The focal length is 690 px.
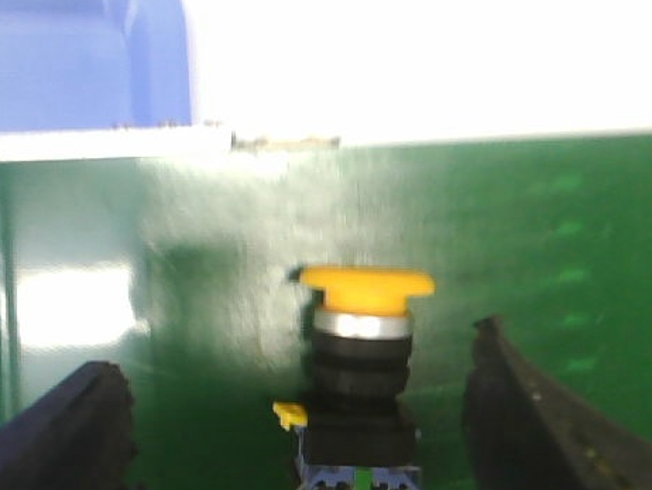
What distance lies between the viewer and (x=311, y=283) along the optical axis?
21.3 cm

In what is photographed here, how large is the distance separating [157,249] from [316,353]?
5.9 centimetres

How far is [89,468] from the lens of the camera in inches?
3.89

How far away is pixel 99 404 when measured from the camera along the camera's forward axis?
10.2cm

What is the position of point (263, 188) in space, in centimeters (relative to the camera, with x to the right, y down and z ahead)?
(-2.0, -1.8, 21.9)

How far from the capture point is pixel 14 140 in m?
0.207

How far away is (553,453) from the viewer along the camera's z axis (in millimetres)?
88

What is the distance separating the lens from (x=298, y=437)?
0.206 m

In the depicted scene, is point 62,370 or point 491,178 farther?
point 491,178

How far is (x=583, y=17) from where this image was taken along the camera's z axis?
29.8cm

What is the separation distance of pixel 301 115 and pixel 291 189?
0.238 feet

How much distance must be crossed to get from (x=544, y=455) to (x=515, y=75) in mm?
231

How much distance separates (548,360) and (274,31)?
0.164 m

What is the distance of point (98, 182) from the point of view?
8.31 inches

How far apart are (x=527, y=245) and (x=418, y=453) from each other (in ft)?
0.250

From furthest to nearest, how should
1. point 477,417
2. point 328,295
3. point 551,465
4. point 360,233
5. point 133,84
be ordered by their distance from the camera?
point 133,84 > point 360,233 > point 328,295 > point 477,417 > point 551,465

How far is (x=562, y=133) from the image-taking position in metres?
0.235

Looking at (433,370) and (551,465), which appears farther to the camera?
(433,370)

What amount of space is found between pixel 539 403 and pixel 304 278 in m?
0.128

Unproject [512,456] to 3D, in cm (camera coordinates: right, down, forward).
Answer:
(2.7, 3.0, 10.1)

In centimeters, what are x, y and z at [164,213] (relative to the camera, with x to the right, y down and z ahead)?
(-5.0, -1.0, 21.4)

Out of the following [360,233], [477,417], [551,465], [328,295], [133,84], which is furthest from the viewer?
[133,84]

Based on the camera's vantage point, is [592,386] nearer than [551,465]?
No
